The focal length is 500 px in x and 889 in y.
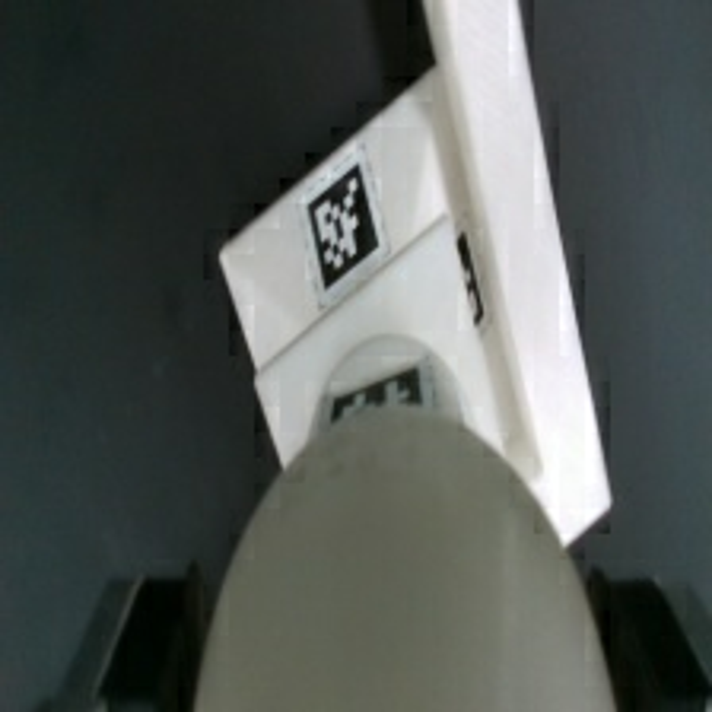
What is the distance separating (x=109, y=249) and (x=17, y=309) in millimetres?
38

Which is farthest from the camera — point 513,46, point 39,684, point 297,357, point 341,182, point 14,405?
point 39,684

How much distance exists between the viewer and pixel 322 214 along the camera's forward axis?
17.1 centimetres

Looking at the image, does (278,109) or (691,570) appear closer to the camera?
(278,109)

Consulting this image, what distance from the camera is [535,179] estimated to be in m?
0.158

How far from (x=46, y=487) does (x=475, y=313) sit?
0.561 ft

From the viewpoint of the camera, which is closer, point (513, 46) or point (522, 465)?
point (513, 46)

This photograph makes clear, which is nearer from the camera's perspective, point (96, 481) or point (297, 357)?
point (297, 357)

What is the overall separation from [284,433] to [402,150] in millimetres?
70

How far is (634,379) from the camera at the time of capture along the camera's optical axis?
0.205 m

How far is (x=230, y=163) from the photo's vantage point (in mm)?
181

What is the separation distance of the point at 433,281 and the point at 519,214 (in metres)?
0.048

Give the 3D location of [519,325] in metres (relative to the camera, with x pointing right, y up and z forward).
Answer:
(0.053, 0.005, 0.167)

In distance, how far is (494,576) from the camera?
64 mm

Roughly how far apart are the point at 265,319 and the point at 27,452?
0.335 feet

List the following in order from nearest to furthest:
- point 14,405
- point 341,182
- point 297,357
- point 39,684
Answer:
point 297,357, point 341,182, point 14,405, point 39,684

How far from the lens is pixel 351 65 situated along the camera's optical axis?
178mm

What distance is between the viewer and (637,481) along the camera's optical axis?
0.700 feet

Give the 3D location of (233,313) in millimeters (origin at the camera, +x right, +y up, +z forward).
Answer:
(-48, 8, 191)

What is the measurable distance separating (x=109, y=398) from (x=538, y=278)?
0.159 m

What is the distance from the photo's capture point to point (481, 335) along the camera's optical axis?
18.5 centimetres

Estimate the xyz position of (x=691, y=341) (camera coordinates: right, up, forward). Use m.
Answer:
(0.134, 0.002, 0.204)

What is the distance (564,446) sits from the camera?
0.579 ft
